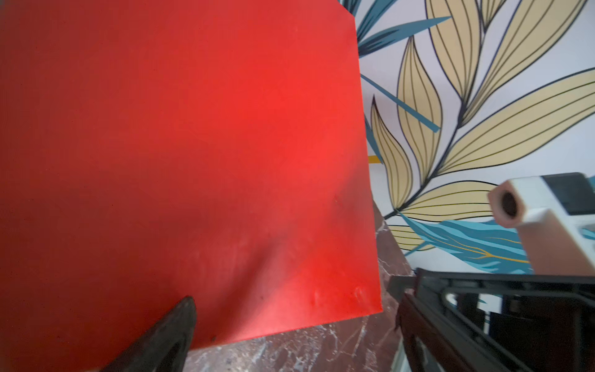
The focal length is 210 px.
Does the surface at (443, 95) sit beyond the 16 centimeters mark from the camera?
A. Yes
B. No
A

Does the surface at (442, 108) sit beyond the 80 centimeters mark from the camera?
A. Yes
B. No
B

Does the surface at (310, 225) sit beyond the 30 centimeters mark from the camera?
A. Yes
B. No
B

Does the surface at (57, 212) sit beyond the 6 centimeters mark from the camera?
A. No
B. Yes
B

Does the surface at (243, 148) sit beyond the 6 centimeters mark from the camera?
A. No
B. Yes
B

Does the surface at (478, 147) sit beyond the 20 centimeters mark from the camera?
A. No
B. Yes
B

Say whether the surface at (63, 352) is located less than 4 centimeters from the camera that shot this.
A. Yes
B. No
B

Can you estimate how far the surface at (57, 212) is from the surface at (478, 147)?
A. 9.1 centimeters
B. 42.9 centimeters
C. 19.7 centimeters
B

